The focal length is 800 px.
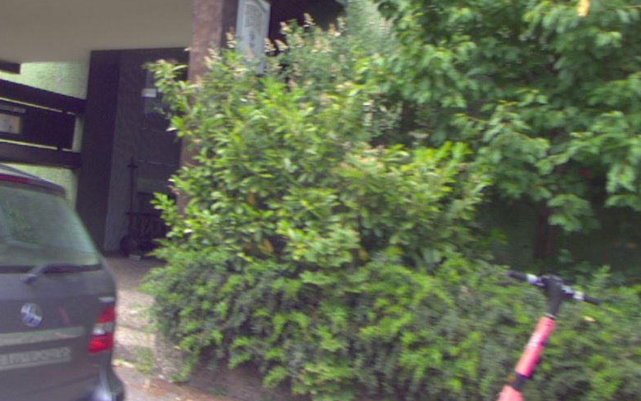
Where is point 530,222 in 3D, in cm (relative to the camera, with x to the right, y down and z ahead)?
(185, 19, 783)

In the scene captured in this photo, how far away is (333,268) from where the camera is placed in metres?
5.35

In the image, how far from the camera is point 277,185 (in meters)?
5.69

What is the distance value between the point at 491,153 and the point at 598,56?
1088mm

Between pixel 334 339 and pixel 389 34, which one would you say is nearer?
pixel 334 339

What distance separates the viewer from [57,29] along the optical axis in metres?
6.86

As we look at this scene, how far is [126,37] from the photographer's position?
21.7 feet

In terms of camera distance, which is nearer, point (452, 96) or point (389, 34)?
point (452, 96)

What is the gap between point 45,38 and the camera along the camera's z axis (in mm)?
6868

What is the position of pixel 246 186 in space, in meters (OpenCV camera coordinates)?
(-0.53, -0.10, 5.61)

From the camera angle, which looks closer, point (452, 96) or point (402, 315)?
point (402, 315)

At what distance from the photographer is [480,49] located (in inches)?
242

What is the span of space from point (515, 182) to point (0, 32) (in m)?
4.65

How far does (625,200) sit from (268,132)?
2.33 metres

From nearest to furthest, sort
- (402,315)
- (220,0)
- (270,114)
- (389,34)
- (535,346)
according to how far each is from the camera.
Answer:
(535,346), (402,315), (270,114), (220,0), (389,34)

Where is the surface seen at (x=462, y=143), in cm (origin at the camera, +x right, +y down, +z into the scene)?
(101, -41, 624)

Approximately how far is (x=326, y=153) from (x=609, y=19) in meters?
1.89

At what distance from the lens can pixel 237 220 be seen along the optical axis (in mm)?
5714

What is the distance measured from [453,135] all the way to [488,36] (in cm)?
75

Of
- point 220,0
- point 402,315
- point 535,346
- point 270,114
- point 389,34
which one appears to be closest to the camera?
point 535,346

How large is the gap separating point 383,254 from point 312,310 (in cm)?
62

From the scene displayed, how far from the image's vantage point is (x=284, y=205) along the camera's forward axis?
5.81 meters

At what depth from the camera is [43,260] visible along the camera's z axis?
3.44 meters
